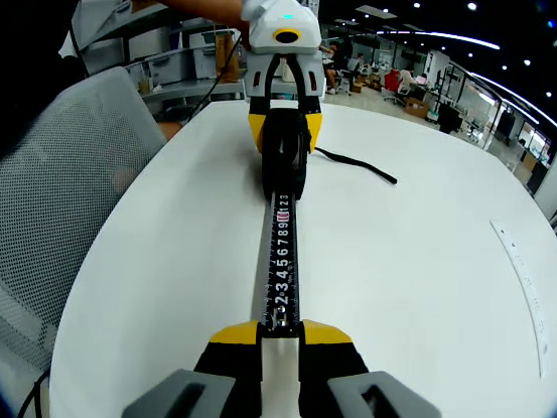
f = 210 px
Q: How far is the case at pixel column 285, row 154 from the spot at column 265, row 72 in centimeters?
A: Roughly 11.4cm
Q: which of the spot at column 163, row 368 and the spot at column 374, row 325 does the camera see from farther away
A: The spot at column 374, row 325
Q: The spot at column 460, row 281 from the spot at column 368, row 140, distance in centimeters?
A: Roughly 30.2cm
